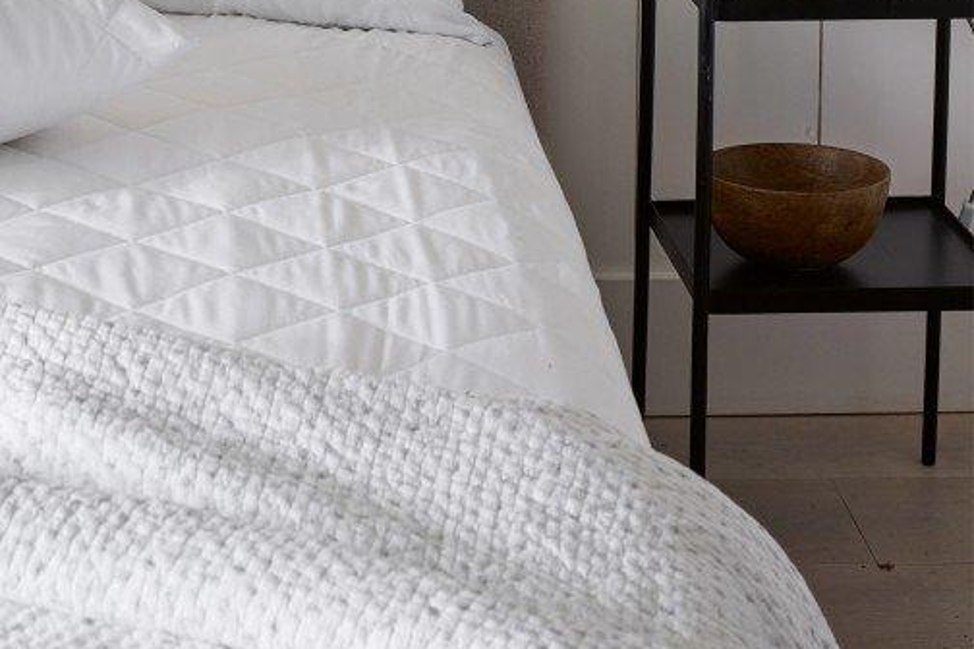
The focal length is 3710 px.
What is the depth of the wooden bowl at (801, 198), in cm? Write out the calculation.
Edge pixels: (710, 204), (886, 204)
Physical size: about 18.8 cm
Apparent size = 886 - 710 = 176 px
Distance = focal length * physical size / apparent size = 3710 * 18.8 / 176 = 396.3 cm
